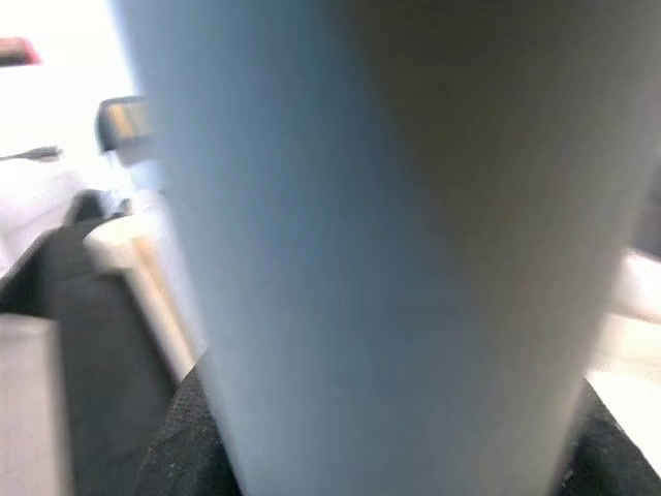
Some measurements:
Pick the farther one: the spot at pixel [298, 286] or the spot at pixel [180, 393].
The spot at pixel [180, 393] is the more distant one.
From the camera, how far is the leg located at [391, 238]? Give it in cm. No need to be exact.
The camera is 5 cm from the leg located at [391, 238].
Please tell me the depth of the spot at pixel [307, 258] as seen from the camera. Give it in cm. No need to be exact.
I'd estimate 5 cm.
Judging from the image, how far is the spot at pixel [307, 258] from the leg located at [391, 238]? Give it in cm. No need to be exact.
Roughly 1 cm.
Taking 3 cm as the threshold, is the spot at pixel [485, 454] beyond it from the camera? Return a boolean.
True
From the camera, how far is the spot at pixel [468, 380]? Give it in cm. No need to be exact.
About 5 cm from the camera.
